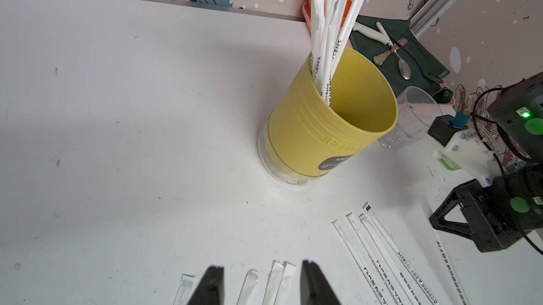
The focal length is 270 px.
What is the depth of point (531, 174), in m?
0.27
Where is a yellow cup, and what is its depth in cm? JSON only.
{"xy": [311, 136], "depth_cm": 28.3}
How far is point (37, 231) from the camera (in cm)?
24.9
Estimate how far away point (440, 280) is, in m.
0.39
